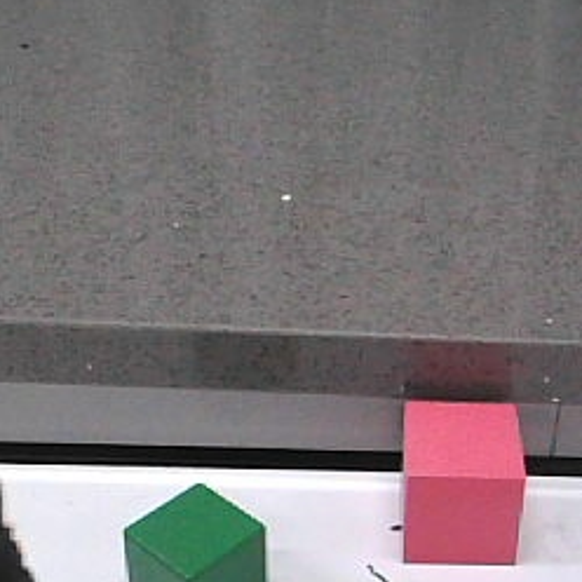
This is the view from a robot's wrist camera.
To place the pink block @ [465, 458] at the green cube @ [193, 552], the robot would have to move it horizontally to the left in the image.
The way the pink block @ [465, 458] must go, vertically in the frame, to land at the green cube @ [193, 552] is down.
